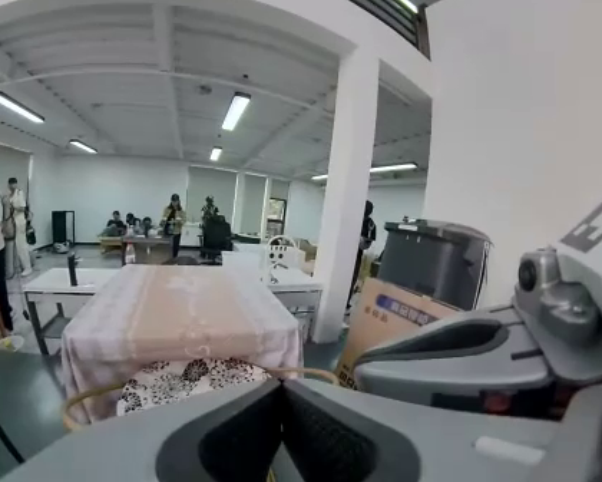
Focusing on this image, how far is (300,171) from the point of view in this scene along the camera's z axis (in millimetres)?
5568

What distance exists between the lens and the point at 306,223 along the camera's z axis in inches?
222.42

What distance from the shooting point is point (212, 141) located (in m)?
4.354

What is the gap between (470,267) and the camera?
102.9 cm

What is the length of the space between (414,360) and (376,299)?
1119mm

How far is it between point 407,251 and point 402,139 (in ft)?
9.875

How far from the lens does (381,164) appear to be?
15.740 ft

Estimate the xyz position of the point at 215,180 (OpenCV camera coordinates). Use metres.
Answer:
(-2.163, -1.619, 5.316)

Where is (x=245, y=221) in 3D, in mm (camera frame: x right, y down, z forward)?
(-1414, -520, 5492)

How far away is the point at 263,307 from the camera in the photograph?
0.660m

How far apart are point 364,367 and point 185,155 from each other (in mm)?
6143

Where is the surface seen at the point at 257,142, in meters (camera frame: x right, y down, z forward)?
(-0.892, -2.106, 4.429)

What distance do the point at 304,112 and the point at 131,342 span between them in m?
3.443

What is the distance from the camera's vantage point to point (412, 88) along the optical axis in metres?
1.818

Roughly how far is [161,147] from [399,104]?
16.260 feet

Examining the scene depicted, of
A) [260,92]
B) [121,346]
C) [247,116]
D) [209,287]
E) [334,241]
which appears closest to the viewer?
[121,346]

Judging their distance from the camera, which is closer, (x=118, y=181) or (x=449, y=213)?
(x=449, y=213)

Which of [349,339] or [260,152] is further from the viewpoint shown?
[260,152]

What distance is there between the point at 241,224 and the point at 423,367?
18.486ft

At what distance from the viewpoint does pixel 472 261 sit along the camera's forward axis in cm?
99.0

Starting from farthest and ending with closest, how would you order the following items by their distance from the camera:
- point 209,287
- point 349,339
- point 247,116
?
point 247,116 > point 349,339 > point 209,287

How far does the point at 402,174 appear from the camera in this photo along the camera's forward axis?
496.1 centimetres

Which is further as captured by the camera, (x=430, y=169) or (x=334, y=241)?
(x=430, y=169)
